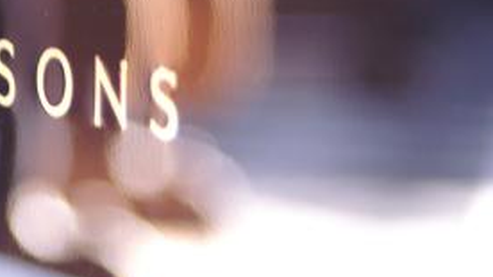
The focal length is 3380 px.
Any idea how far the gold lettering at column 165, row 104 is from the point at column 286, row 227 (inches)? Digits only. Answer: 2.1
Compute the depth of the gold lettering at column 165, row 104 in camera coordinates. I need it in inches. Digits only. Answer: 33.2
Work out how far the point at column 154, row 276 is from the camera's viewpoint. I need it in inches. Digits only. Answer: 33.9
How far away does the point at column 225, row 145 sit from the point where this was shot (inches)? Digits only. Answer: 32.4
